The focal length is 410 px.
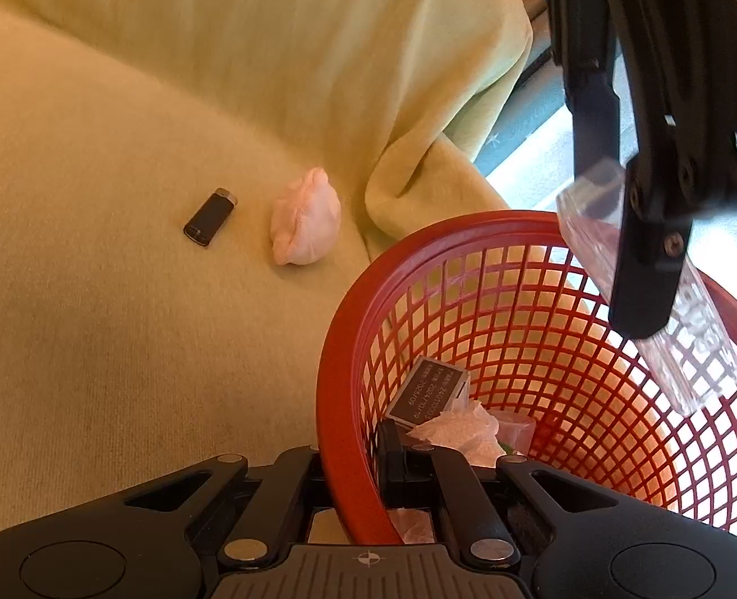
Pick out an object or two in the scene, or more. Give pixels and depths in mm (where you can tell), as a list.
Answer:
- printed label (428, 392)
- small black lighter (211, 216): 365 mm
- red mesh basket (566, 367)
- pink crumpled wad (305, 218): 398 mm
- crumpled white wrapper (459, 428)
- yellow blanket (89, 277): 238 mm

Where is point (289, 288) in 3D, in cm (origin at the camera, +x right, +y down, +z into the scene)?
(-7.3, -1.1, 39.6)

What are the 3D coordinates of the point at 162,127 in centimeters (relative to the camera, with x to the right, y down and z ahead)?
(-23.5, -20.4, 42.6)

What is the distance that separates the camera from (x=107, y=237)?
272 mm

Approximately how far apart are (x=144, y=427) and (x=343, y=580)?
0.198 metres

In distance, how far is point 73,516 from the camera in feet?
0.176

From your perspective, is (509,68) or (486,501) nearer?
(486,501)

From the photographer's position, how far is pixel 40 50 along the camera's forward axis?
335mm

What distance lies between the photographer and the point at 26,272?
0.657ft

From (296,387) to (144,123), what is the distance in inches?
13.42

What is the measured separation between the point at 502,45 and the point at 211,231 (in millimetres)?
521

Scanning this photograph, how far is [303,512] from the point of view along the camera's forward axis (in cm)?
7.4

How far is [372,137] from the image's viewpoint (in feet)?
2.017

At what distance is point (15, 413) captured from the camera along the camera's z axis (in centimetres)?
14.9

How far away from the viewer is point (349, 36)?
0.516 meters

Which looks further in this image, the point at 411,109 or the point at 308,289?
the point at 411,109

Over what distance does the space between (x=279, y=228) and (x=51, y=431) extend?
0.964 ft

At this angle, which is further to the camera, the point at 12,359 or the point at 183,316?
the point at 183,316
